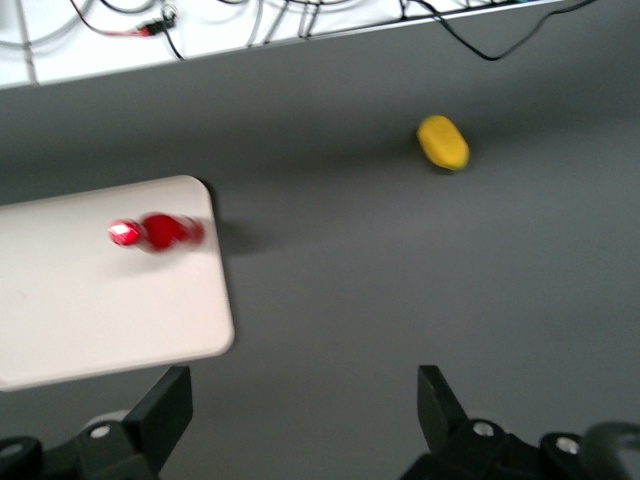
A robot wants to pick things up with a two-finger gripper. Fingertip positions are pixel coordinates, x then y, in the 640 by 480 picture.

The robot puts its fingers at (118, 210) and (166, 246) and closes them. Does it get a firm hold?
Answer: Yes

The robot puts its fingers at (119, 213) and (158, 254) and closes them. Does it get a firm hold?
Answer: Yes

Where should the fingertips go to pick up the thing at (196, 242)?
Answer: [[141, 204], [142, 265]]

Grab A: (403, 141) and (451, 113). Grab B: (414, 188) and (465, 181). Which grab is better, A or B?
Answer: A

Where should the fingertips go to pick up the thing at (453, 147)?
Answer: [[417, 162], [461, 132]]

